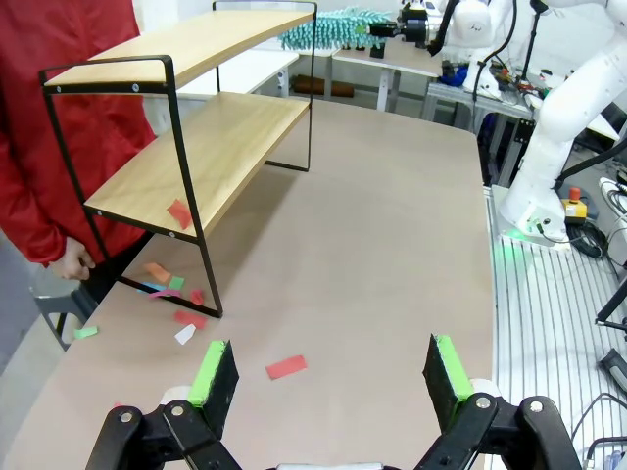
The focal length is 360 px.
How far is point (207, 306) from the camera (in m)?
0.505
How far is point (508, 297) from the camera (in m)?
0.716
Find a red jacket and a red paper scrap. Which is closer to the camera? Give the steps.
Red jacket: at (53, 33), depth: about 39.9 cm
Red paper scrap: at (292, 364), depth: about 44.6 cm
Comparison: 39.9 < 44.6
Closer: red jacket
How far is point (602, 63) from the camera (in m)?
0.520
